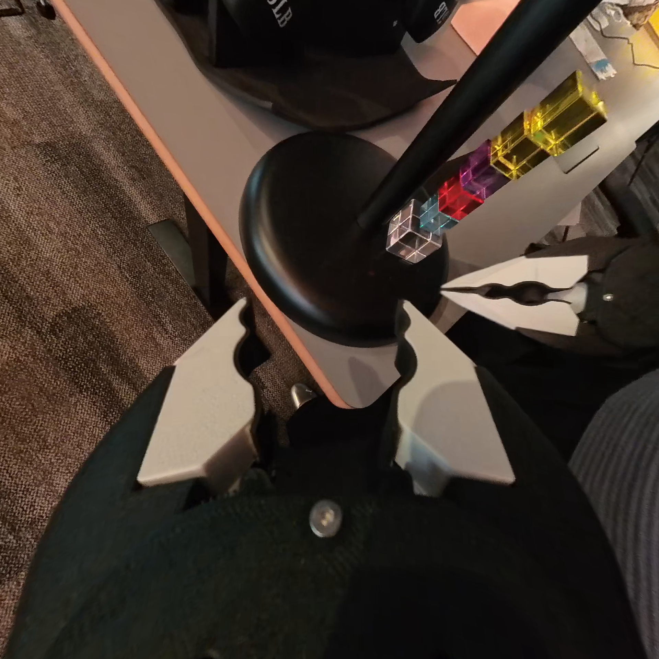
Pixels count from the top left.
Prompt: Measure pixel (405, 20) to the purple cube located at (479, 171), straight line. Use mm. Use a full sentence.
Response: distance from pixel (405, 20) to the purple cube located at (479, 171) is roughly 319 millimetres

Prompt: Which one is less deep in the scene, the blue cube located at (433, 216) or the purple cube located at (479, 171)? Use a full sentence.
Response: Of the blue cube located at (433, 216) and the purple cube located at (479, 171), the camera is closer to the purple cube.

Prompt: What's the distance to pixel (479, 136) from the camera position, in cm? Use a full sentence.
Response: Pixel (479, 136) appears at a camera distance of 48.0 centimetres.

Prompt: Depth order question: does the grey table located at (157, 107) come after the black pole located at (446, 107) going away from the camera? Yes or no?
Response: Yes.

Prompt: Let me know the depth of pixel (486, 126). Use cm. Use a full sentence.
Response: In this image, the depth of pixel (486, 126) is roughly 49.8 centimetres.

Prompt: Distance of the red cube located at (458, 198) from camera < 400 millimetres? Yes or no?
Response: Yes.

